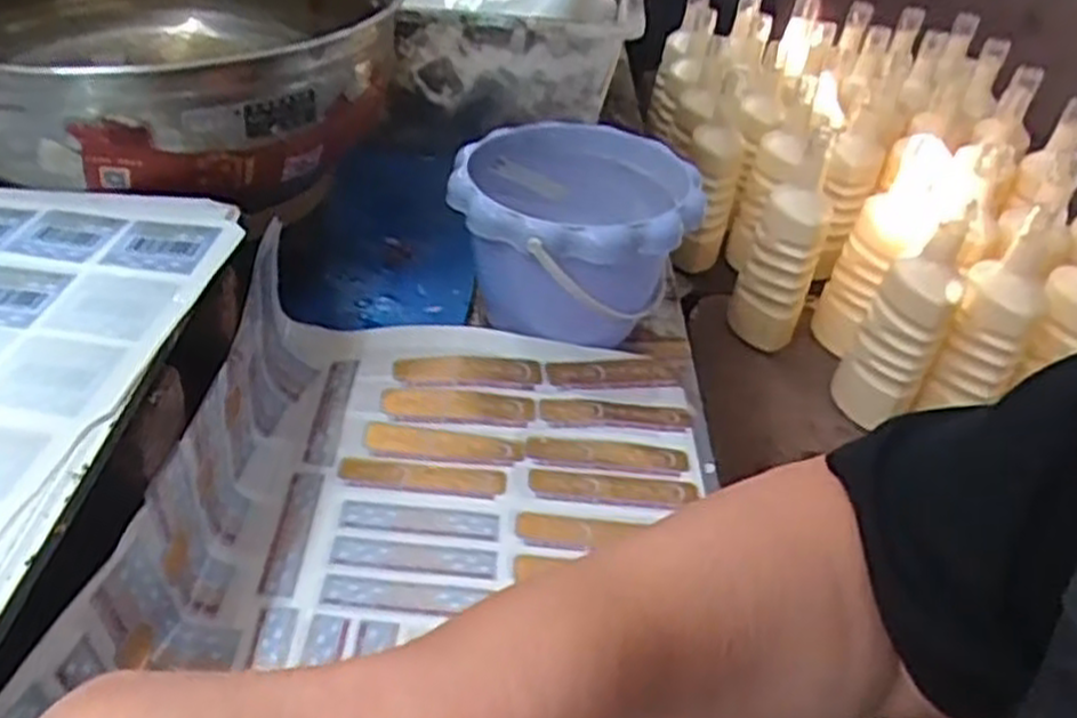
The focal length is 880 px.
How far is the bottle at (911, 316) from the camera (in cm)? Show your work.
Edges: (972, 205), (860, 428)
True size ≈ 26.3 cm
Size in pixels = sqrt((972 - 860)^2 + (428 - 205)^2) = 250 px
Distance from the camera = focal length * true size / size in pixels = 880 * 26.3 / 250 = 92.6 cm
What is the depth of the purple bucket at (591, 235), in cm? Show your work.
Edges: (447, 205), (706, 205)
True size ≈ 17.2 cm
Size in pixels = 706 - 447 = 259 px
Distance from the camera = focal length * true size / size in pixels = 880 * 17.2 / 259 = 58.4 cm
